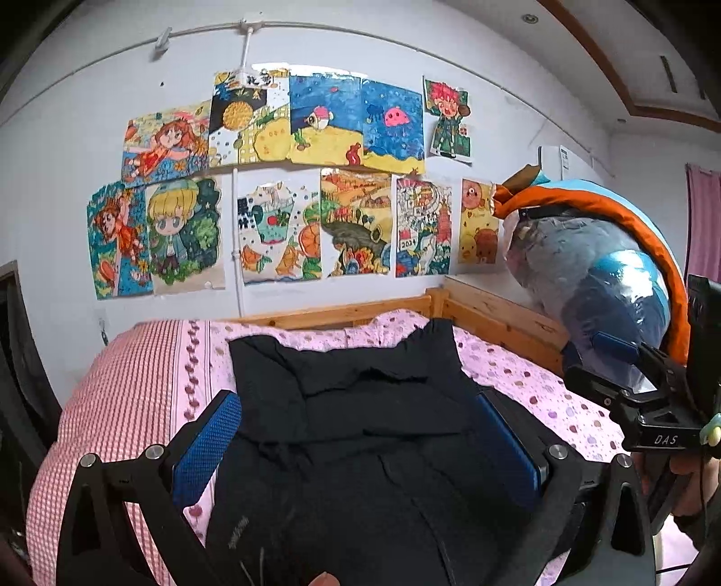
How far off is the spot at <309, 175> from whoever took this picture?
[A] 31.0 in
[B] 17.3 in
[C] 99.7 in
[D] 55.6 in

A

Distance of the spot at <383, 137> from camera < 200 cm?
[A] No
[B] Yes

B

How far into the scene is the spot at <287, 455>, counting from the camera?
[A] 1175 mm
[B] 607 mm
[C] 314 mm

C

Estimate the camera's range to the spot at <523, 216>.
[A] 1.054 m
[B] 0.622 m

B

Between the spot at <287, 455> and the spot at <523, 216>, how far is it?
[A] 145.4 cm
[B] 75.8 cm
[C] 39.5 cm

B

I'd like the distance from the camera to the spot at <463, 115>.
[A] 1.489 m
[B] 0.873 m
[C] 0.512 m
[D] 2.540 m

B

